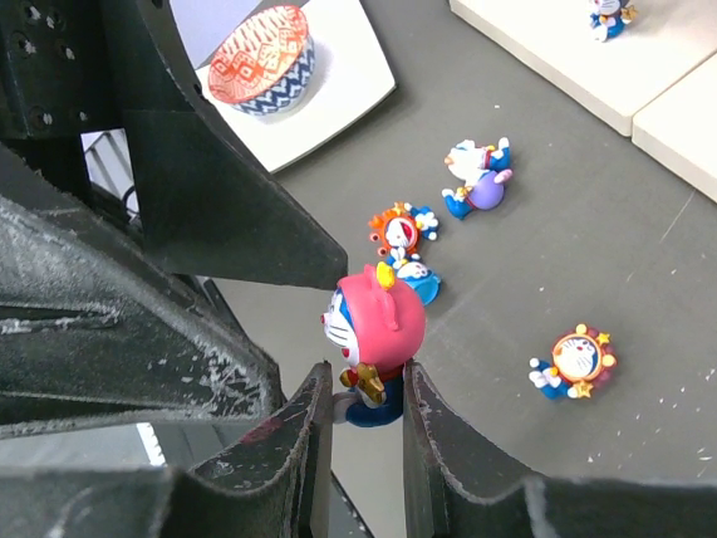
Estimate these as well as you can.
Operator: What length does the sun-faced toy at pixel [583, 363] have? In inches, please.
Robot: 1.9 in
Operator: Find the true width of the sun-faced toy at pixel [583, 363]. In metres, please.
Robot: 0.033 m
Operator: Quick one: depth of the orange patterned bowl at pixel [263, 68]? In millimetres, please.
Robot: 520 mm
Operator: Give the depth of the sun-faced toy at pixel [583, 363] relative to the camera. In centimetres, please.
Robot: 27.7 cm
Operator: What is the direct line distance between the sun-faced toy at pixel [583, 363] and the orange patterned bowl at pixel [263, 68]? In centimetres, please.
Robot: 44.6 cm
